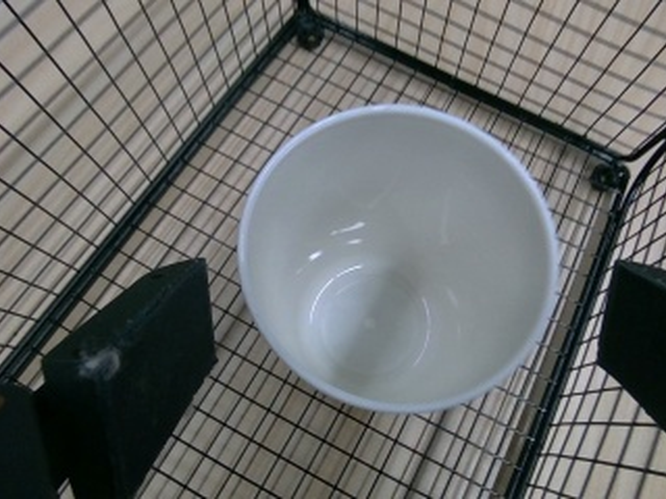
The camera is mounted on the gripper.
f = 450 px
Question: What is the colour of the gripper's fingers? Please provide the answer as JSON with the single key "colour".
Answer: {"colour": "black"}

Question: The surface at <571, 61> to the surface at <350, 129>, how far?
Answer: roughly 8.3 inches

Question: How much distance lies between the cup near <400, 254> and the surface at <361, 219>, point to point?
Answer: roughly 1.3 inches

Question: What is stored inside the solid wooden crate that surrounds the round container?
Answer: It is a wire basket, not a wooden crate.

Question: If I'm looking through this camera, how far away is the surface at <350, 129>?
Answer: roughly 4.5 inches

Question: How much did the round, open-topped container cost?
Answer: The purchase price of the container cannot be determined from the photo.

